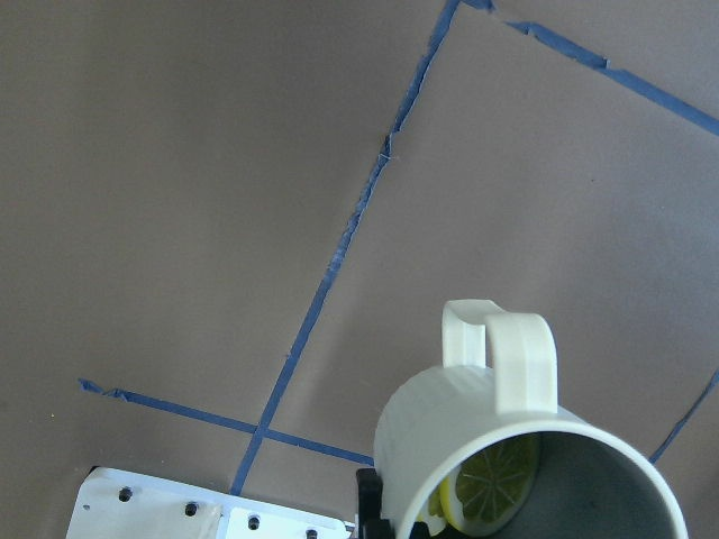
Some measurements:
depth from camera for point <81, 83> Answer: 355 mm
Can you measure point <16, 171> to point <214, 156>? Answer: 140 mm
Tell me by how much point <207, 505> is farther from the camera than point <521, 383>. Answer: 347 mm
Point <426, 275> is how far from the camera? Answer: 435 mm
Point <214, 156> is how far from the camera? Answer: 381 mm
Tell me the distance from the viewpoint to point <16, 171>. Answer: 371 mm
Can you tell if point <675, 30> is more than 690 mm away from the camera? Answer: no
